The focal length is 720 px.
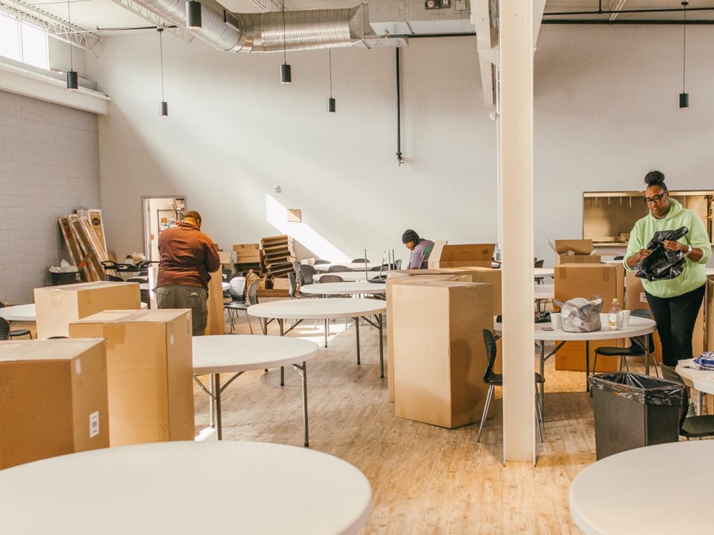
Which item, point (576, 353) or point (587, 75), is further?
point (587, 75)

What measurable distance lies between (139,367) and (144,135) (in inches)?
451

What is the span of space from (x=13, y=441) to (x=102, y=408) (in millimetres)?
319

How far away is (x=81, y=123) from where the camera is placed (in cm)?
1354

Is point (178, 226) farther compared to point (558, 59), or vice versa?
point (558, 59)

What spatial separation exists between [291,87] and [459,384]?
9589 millimetres

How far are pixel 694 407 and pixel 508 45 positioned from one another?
259 cm

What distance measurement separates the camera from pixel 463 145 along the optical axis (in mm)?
12826

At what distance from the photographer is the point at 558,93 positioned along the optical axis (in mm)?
12491

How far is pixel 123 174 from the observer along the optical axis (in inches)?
551

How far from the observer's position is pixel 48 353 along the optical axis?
8.02ft

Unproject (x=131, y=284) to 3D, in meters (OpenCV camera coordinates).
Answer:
(-1.66, 0.13, 5.52)

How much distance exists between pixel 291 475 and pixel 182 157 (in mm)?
12464

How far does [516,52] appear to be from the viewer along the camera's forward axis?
409 cm

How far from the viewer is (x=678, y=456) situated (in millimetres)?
2023

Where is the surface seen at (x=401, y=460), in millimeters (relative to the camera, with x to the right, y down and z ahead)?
(275, 1162, 4313)

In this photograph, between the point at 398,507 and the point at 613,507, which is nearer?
the point at 613,507

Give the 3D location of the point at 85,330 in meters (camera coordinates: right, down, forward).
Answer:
(-1.13, 0.27, 3.15)

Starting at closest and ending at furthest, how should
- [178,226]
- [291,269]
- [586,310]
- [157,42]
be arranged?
[586,310], [178,226], [291,269], [157,42]

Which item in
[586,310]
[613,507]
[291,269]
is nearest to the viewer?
[613,507]

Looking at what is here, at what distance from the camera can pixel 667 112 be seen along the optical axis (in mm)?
12197

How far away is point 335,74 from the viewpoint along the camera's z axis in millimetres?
13186

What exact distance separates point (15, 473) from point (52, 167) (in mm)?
11608
